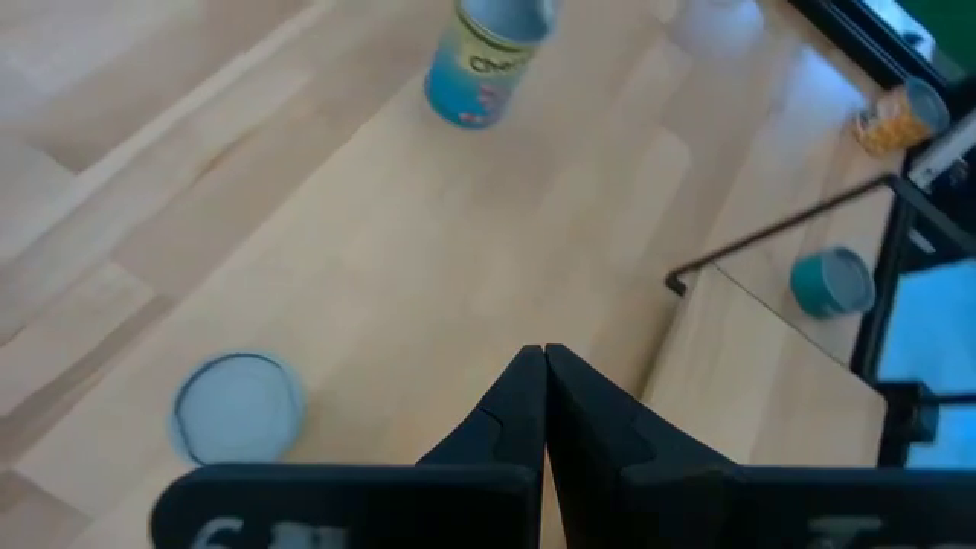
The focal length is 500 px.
**Question:** The teal can width in centimetres?
**Answer:** 7.6 cm

**Question:** Say which is more distant from the camera: the teal can or the shelf divider.
**Answer:** The teal can

